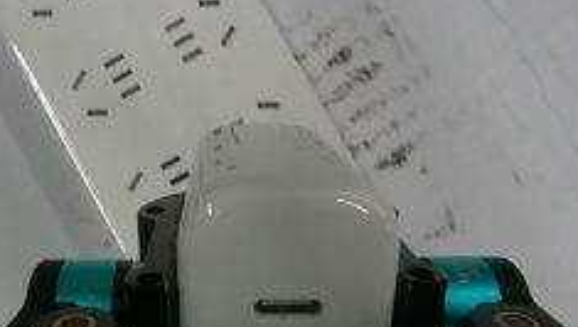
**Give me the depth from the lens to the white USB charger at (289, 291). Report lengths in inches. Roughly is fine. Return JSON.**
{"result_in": 3}

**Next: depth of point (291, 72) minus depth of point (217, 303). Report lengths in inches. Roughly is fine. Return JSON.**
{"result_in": 5}

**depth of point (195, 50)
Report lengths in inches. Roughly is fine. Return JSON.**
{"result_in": 7}

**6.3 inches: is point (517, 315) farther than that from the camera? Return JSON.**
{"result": false}

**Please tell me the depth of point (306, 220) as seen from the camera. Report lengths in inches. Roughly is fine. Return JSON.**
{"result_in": 3}

